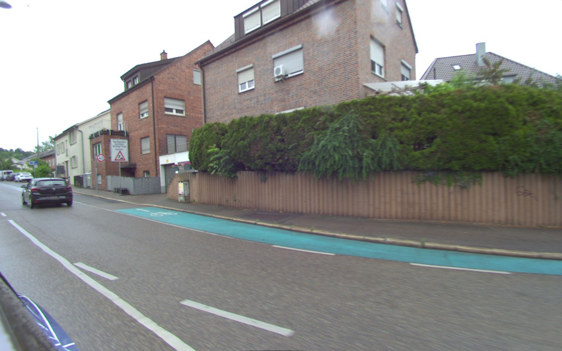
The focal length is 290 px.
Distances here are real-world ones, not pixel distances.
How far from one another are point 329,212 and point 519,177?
5.81m

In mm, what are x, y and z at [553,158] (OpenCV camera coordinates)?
(8032, -453, 8472)

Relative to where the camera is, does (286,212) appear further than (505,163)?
Yes

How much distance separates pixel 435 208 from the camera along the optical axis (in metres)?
9.32

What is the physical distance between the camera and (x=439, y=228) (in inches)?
334

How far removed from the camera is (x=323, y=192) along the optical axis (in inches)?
420

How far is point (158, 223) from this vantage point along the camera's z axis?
34.0 ft

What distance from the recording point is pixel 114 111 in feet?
93.8

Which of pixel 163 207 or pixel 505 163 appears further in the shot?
pixel 163 207

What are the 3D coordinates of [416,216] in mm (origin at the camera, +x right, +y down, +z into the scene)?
(4542, 1313, 9446)

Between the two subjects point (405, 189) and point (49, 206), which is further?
point (49, 206)

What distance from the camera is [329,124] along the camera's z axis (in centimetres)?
989

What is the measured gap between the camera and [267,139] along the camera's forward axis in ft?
36.2

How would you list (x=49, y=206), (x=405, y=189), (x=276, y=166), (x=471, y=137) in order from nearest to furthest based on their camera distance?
(x=471, y=137)
(x=405, y=189)
(x=276, y=166)
(x=49, y=206)

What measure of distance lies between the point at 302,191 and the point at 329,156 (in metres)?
1.94

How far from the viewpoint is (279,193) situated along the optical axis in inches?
459

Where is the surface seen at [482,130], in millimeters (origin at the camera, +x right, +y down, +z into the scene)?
(5975, -1251, 8472)

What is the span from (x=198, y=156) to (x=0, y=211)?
407 inches

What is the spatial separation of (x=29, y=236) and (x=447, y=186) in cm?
1237

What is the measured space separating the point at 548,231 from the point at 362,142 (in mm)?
5663

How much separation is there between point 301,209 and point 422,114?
17.0 ft

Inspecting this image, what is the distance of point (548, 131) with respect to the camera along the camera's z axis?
8364 millimetres

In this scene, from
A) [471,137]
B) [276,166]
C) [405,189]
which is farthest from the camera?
[276,166]
